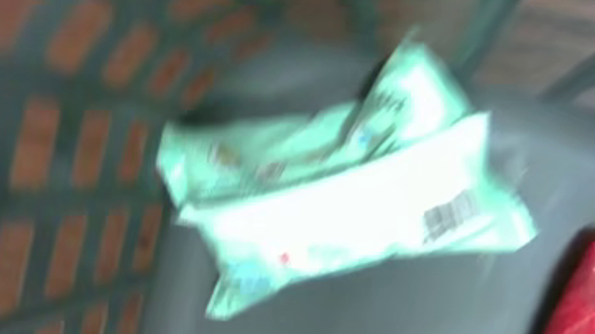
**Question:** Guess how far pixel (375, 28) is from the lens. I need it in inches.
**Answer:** About 7 inches.

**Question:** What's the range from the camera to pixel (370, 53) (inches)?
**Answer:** About 8 inches.

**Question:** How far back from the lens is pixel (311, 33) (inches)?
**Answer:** About 8 inches.

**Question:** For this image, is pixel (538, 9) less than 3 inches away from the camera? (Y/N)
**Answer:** N.

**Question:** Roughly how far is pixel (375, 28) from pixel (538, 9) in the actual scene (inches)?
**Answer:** About 2 inches.

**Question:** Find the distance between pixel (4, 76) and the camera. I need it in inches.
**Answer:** About 5 inches.

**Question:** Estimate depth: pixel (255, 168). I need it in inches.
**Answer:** About 8 inches.

